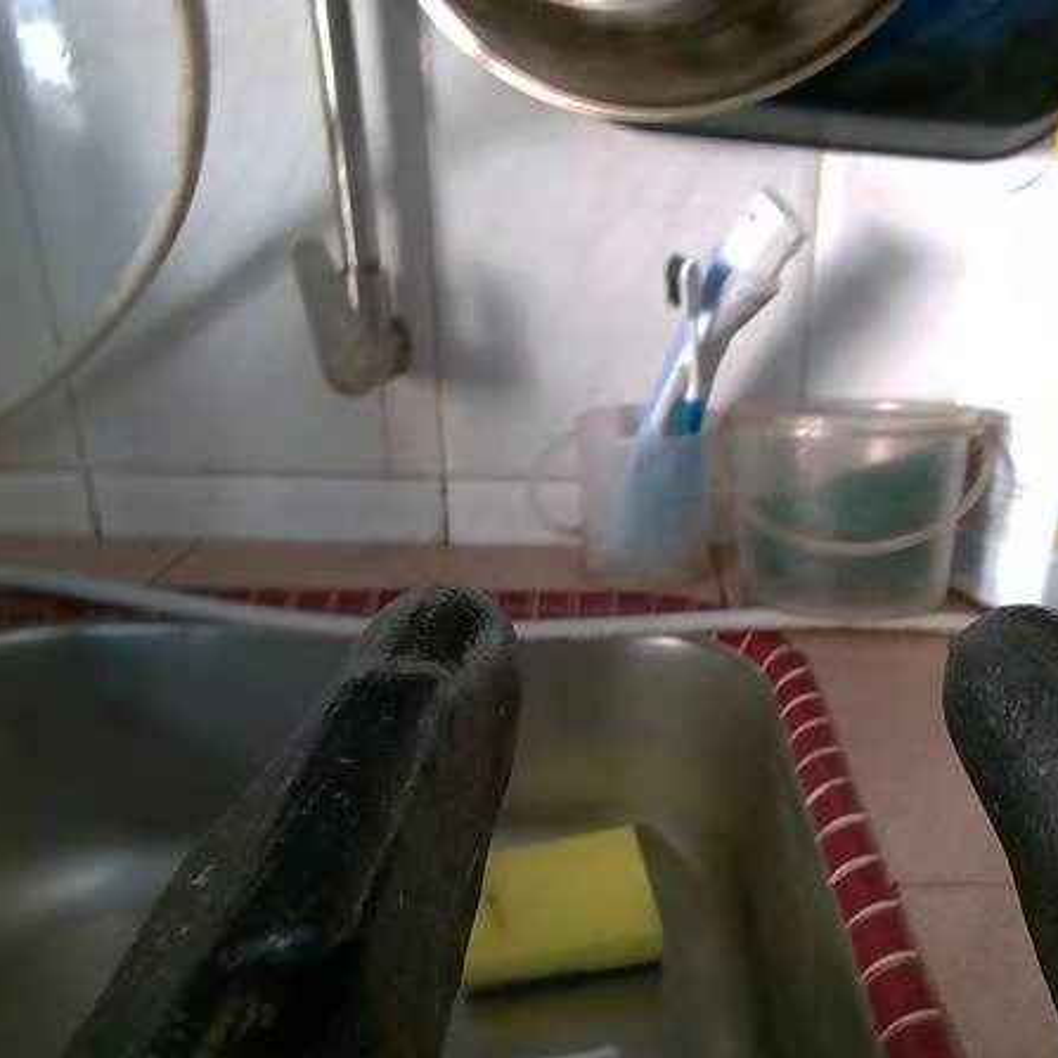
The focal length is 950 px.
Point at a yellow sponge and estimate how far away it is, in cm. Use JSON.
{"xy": [564, 905], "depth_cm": 44.7}
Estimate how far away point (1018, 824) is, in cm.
8.8
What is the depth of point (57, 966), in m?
0.435
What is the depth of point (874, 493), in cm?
40.1
